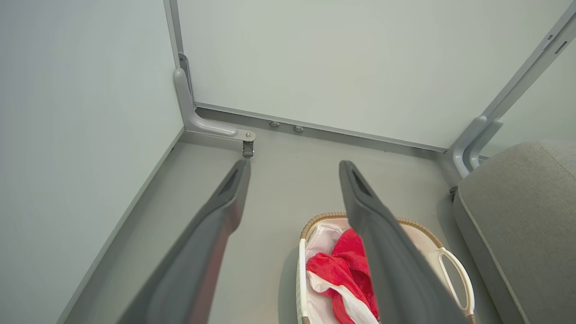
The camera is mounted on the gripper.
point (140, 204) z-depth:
53.8cm
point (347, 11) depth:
52.6cm
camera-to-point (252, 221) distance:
55.8cm
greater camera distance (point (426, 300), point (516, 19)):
point (516, 19)
